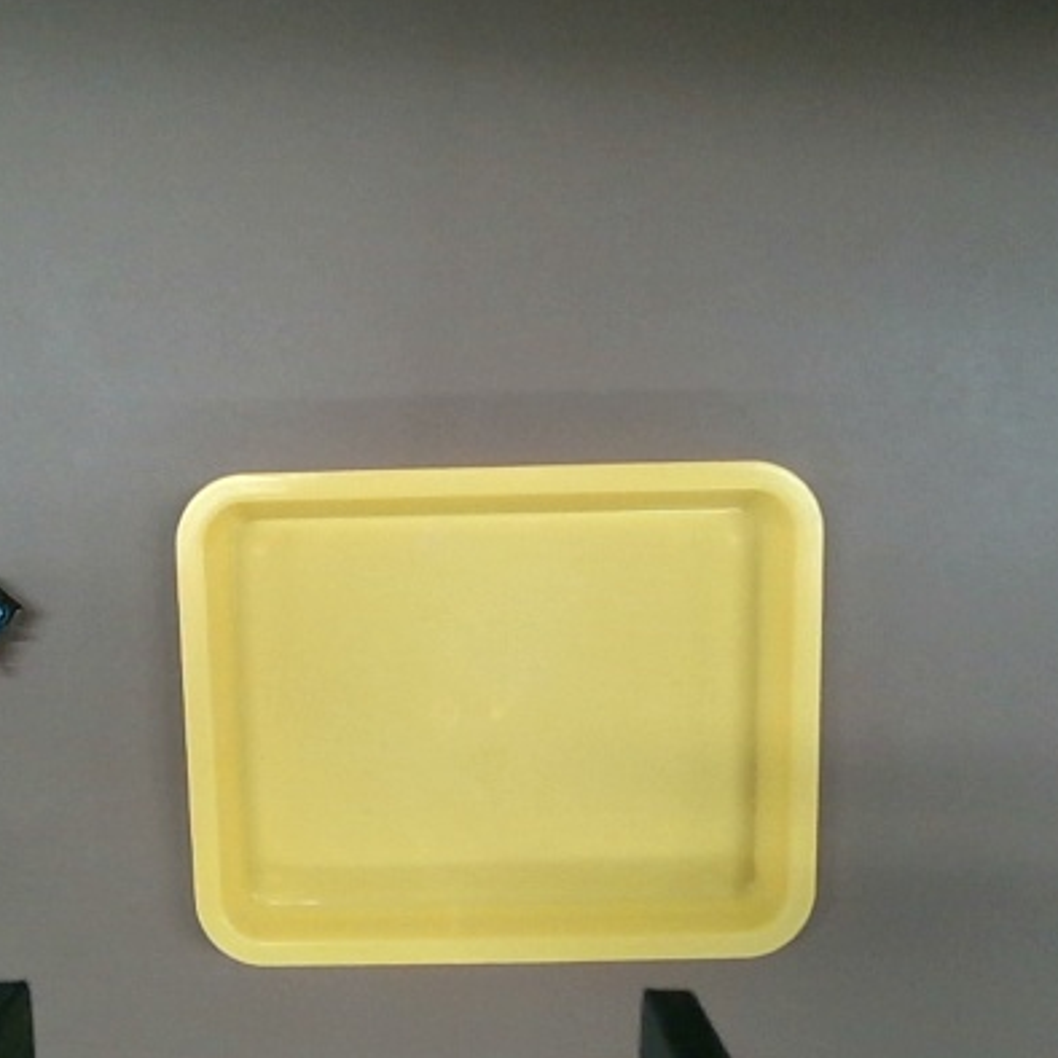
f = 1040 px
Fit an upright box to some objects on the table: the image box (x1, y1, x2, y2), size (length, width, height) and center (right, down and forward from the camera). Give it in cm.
- yellow plastic tray: [177, 462, 822, 964]; [33.0, 26.6, 2.9]; [-1.4, 10.2, 55.4] cm

